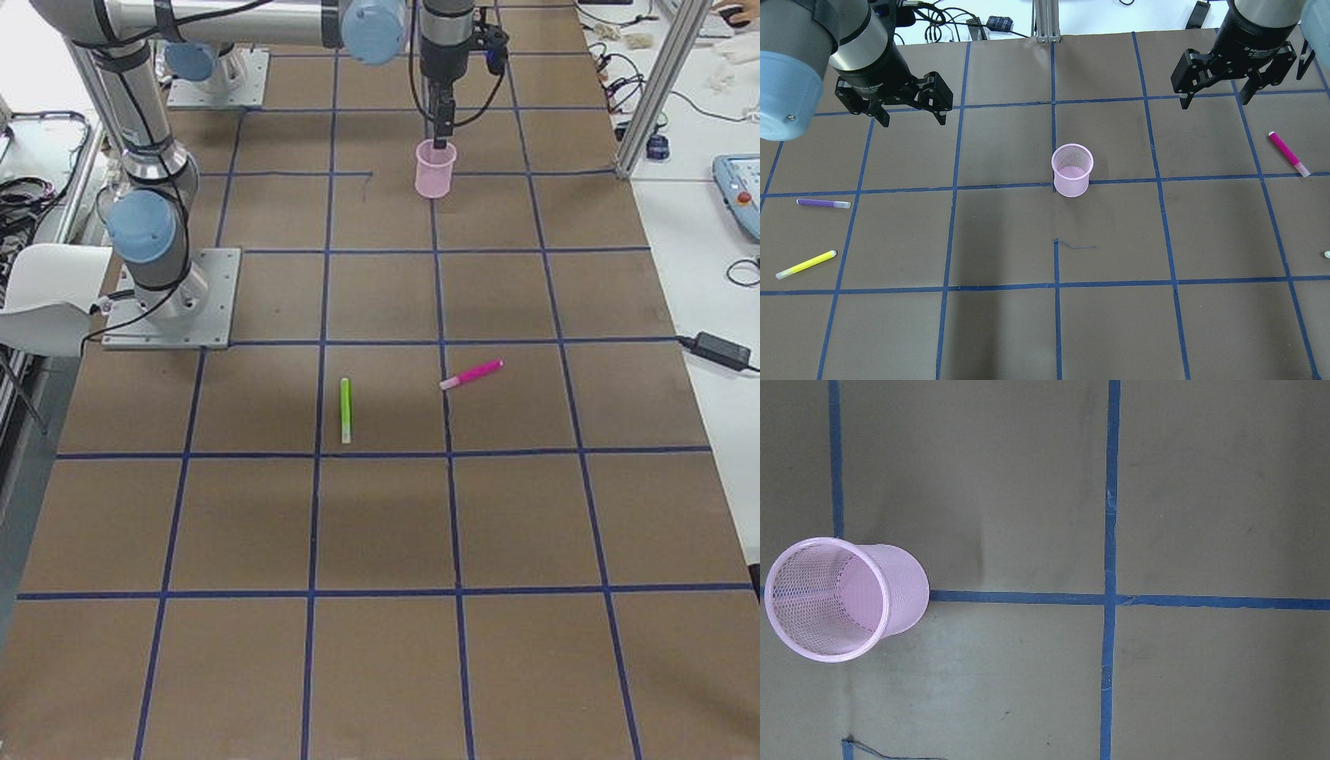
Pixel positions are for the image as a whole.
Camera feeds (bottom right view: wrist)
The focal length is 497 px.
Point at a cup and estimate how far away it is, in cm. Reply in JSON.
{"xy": [840, 597], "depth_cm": 44.9}
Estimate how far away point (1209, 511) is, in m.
0.443
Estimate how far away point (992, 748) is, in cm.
47.7
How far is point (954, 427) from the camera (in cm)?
43.4
